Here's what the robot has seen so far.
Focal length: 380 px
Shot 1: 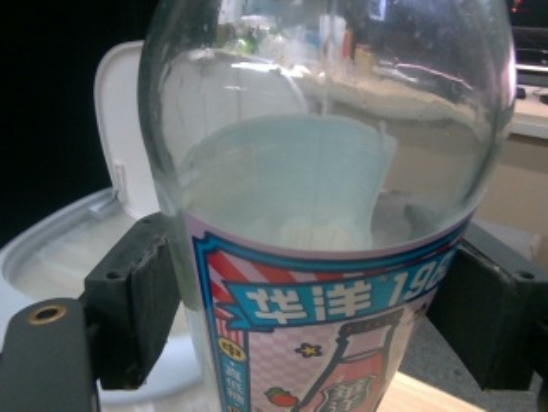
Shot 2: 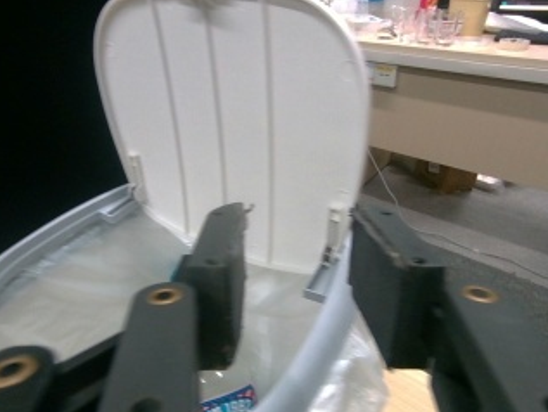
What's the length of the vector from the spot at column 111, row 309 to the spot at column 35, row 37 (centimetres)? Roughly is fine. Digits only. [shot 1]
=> 122
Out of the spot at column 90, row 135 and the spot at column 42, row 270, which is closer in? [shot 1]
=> spot at column 42, row 270
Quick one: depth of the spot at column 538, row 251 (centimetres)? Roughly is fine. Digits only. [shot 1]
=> 171
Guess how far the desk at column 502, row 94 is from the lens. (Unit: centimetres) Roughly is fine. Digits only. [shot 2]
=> 121
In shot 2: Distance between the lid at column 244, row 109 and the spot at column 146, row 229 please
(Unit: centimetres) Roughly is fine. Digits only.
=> 12
